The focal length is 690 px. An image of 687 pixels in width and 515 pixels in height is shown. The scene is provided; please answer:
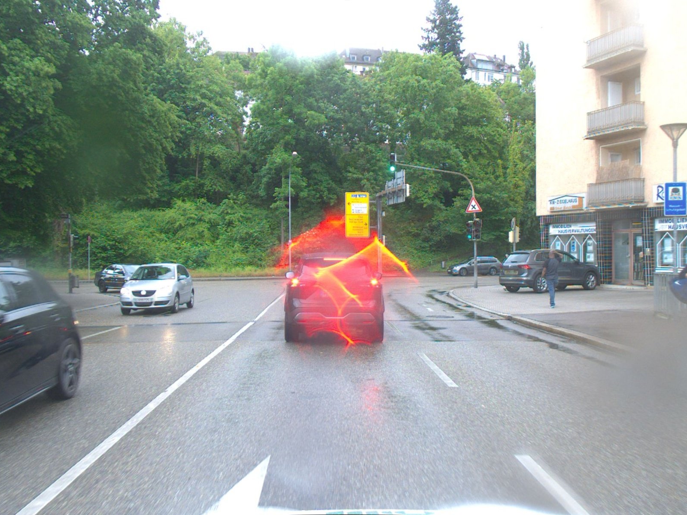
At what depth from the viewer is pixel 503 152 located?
68714 millimetres

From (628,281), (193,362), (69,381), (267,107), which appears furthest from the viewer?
(267,107)

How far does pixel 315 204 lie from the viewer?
6305cm

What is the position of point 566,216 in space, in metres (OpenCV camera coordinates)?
(10.15, -1.79, 31.45)

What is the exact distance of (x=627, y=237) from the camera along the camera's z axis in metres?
29.7

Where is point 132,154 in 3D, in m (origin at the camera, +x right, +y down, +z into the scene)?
(-8.15, -3.79, 26.71)

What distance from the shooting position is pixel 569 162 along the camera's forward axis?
31.1 m

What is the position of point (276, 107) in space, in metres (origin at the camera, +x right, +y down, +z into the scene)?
(-5.65, -12.00, 58.17)

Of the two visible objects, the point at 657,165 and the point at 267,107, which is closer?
the point at 657,165

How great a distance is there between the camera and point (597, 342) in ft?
41.1

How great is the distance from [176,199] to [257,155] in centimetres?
857

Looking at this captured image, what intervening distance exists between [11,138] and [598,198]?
22.2 meters

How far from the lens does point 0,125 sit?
70.1ft

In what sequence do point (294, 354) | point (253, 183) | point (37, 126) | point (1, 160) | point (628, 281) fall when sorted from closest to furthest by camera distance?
point (294, 354) < point (1, 160) < point (37, 126) < point (628, 281) < point (253, 183)

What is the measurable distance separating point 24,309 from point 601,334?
9.98 m

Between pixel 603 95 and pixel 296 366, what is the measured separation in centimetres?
2407

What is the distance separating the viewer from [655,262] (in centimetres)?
2698

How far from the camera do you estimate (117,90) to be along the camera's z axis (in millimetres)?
23253

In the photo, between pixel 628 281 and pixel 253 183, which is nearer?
pixel 628 281

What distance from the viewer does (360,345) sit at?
1207 centimetres

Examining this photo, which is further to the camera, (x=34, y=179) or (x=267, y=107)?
(x=267, y=107)

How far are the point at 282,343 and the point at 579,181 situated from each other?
2192cm

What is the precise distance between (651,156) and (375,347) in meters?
19.4
